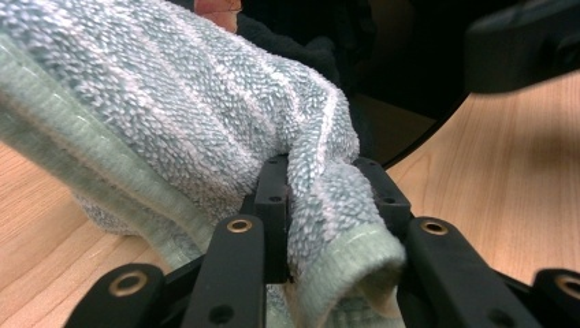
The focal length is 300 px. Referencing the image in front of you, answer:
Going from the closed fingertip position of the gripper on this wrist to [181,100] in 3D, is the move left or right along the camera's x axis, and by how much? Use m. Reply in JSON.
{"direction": "left", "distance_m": 0.039}

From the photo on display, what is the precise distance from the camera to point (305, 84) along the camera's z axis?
0.09 m

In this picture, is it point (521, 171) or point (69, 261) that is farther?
point (521, 171)

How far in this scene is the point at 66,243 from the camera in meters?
0.12

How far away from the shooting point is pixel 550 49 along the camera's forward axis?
0.284 feet

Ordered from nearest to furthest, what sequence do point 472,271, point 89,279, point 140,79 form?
point 472,271 < point 140,79 < point 89,279

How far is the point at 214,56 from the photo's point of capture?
0.08 metres

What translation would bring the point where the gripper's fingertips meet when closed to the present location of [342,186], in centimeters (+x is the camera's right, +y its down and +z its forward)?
(0.3, -0.2, -4.1)

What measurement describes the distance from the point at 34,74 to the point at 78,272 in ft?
0.28

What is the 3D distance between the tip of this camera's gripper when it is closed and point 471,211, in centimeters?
8.7

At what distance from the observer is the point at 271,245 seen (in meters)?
0.07

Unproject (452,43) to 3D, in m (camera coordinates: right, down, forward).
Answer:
(0.066, -0.050, 0.121)

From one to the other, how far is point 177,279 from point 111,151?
36mm

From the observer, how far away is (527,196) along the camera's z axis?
0.504 feet

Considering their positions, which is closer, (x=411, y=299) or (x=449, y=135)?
(x=411, y=299)

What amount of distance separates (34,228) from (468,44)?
0.18 metres

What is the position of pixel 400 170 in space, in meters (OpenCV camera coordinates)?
(0.060, 0.003, 0.162)

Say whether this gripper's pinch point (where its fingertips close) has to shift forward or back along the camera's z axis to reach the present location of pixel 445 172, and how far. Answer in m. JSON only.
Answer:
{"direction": "forward", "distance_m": 0.048}

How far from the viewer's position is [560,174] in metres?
0.17

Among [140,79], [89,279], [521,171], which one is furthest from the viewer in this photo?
[521,171]

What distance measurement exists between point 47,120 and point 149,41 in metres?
0.03

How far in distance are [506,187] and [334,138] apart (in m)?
0.12

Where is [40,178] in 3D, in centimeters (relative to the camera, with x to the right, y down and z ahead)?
(-12.5, 0.7, 14.7)

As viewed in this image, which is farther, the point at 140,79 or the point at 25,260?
the point at 25,260

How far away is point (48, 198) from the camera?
5.46 inches

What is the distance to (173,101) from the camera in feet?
0.26
